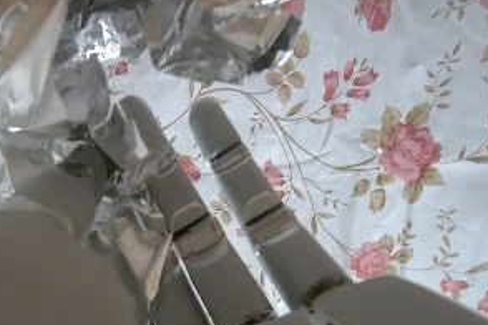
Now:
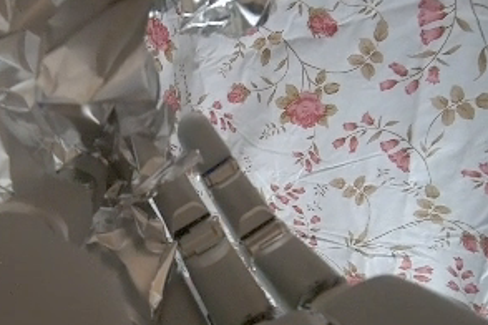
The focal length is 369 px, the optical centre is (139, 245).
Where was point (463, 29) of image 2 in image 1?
[298, 196]
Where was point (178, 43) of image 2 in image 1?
hidden
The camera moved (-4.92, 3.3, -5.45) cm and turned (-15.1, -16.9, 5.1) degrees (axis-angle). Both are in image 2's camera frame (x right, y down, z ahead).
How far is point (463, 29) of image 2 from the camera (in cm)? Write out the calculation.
In image 1: (298, 196)
Lens distortion: small, but non-square pixels can throw off triangulation
Estimated depth ≈ 43.7 cm
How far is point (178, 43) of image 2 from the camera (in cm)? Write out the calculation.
In image 1: hidden, so can't triangulate
Estimated depth ≈ 69.1 cm
